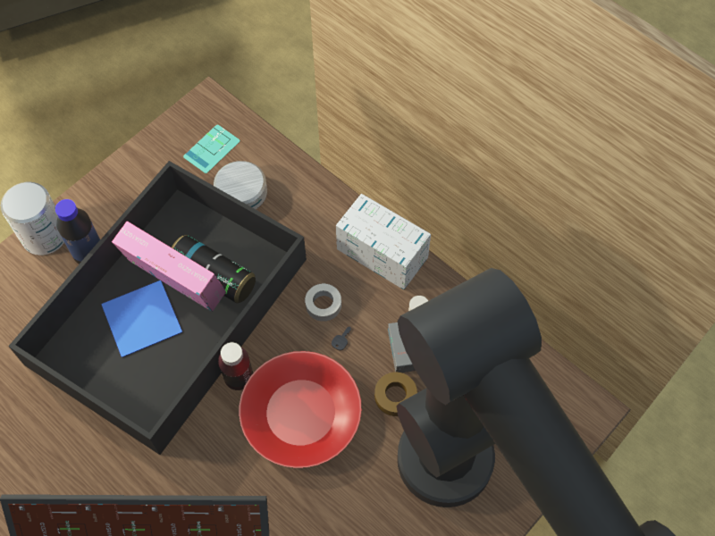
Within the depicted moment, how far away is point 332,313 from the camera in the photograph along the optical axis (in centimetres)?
150.2

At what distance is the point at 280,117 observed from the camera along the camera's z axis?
282.0cm

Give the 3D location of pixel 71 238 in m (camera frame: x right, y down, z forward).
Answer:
(-0.433, -0.045, 1.482)

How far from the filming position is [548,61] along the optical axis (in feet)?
4.83

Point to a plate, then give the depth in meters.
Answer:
(299,409), 1.447 meters

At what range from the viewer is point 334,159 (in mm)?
2275

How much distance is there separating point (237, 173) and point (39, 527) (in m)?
0.64

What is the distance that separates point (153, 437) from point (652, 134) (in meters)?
0.83

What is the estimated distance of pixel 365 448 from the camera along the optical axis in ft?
4.67

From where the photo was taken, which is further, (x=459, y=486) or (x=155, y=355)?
(x=155, y=355)

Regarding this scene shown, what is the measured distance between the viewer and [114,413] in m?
1.37

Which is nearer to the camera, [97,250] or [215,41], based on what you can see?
[97,250]

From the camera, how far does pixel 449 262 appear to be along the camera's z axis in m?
2.21

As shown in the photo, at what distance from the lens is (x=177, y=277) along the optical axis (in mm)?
1417

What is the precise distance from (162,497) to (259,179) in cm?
58.3

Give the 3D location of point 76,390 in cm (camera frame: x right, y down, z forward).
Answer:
(-39.8, 17.4, 138.7)

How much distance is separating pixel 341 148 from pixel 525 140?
2.083 ft

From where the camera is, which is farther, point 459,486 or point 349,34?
point 349,34
